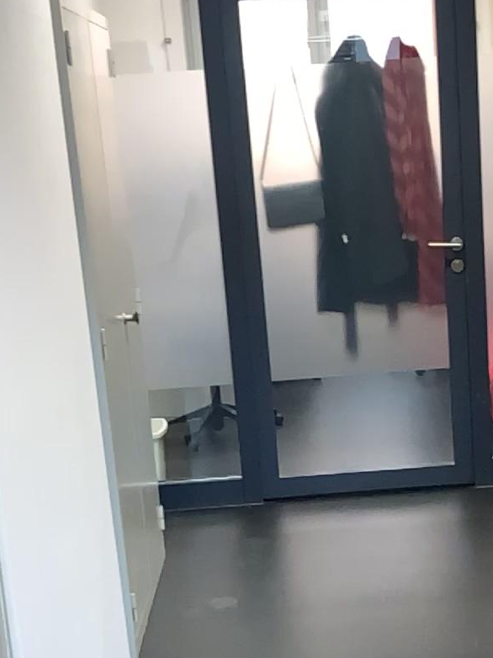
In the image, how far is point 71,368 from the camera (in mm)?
3437

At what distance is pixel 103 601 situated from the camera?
3.67m

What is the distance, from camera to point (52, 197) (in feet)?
10.8

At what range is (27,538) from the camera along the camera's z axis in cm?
271

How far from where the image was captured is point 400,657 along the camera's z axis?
3805mm
